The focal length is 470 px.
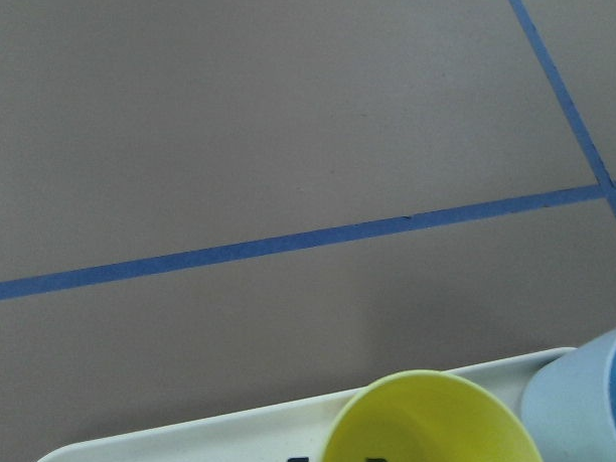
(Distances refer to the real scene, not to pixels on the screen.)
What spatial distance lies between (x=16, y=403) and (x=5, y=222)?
0.327 feet

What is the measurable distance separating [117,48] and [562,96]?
12.01 inches

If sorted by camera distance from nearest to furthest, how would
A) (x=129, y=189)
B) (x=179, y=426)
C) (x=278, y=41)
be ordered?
1. (x=179, y=426)
2. (x=129, y=189)
3. (x=278, y=41)

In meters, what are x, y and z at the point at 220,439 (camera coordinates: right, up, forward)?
(-0.042, -0.101, 0.225)

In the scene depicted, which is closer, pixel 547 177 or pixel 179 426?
pixel 179 426

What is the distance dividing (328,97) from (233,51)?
2.90 inches

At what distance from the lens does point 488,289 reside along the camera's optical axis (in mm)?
266

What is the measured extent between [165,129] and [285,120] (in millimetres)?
75

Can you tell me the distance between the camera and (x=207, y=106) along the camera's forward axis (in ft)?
0.99

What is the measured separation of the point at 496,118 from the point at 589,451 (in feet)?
0.69

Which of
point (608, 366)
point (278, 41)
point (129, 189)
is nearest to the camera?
point (608, 366)

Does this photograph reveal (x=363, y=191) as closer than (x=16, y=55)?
Yes

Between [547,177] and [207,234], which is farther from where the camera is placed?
[547,177]

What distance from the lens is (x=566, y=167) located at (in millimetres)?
301

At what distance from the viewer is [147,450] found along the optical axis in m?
0.22

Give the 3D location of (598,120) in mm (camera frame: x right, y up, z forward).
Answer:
(197, 75, 318)

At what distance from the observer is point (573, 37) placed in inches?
13.64

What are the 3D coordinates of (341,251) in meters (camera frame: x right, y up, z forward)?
(0.019, -0.012, 0.269)

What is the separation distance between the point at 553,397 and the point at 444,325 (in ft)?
0.21

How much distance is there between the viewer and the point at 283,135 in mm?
297

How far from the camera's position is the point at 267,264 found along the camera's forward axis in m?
0.26

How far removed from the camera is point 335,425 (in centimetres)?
17.4

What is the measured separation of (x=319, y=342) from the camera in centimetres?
24.8
